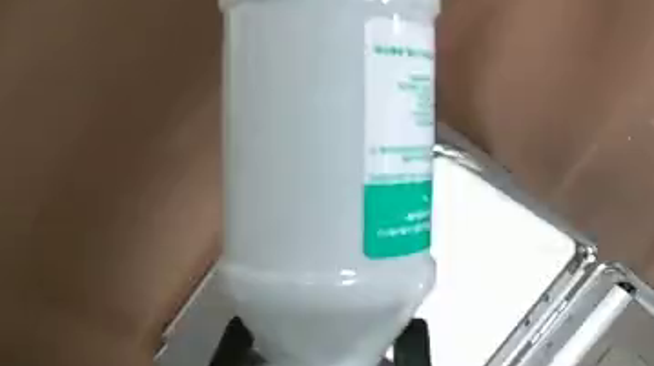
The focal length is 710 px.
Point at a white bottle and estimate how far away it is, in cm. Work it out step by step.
Pixel: (325, 270)
Endpoints: (224, 220), (429, 220)
Apparent size = 429 - 224 = 205 px
Physical size ~ 3.9 cm
Distance = focal length * physical size / apparent size = 710 * 3.9 / 205 = 13.5 cm
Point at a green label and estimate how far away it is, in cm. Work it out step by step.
Pixel: (398, 206)
Endpoints: (397, 183), (397, 255)
Apparent size = 255 - 183 = 72 px
Physical size ~ 1.4 cm
Distance = focal length * physical size / apparent size = 710 * 1.4 / 72 = 13.8 cm
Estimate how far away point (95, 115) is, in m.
0.411
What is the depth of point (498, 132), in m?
0.531
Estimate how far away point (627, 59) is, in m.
0.550
